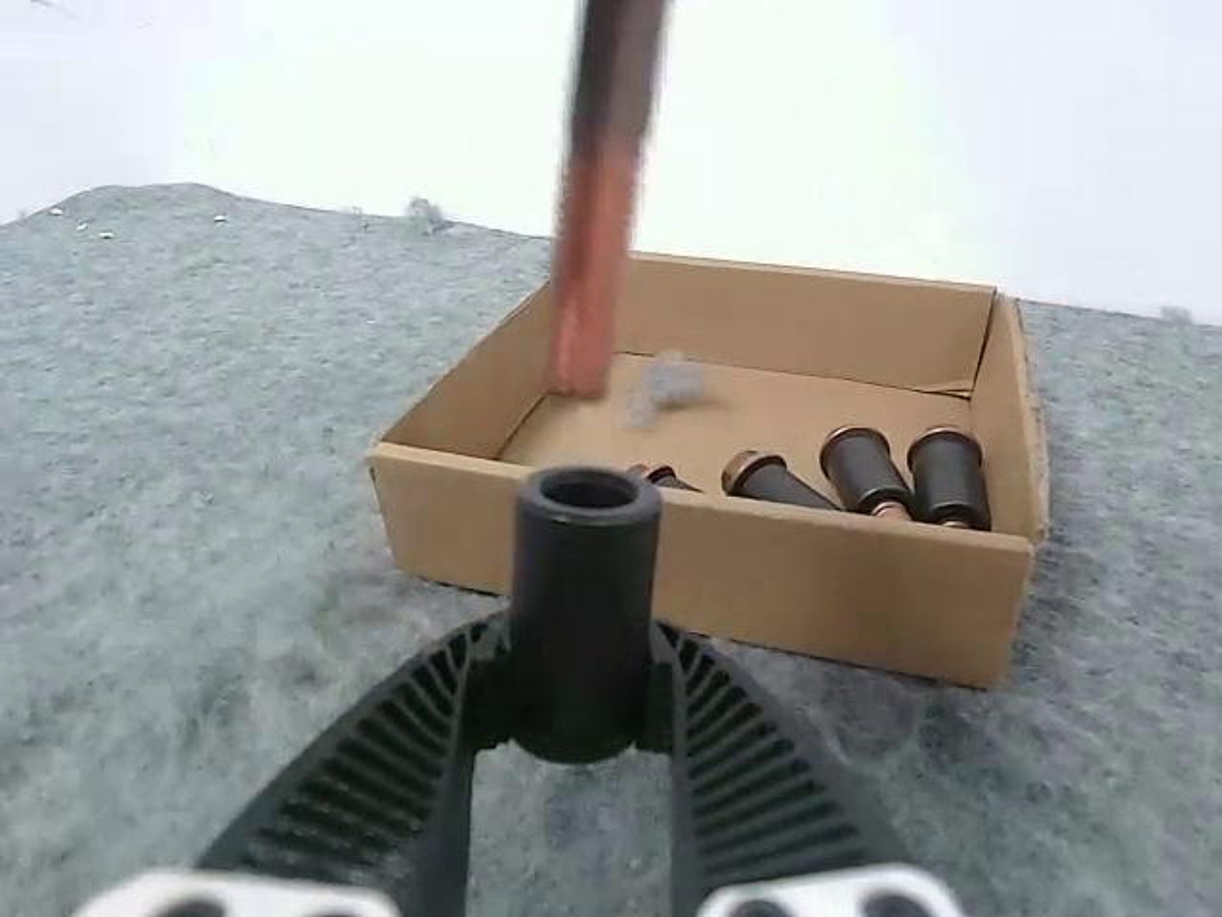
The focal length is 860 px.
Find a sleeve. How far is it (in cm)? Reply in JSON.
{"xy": [585, 614], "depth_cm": 10.5}
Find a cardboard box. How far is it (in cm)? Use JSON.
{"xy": [764, 574], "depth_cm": 19.6}
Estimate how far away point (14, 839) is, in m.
0.170
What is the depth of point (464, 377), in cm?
26.6
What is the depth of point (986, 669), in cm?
19.3
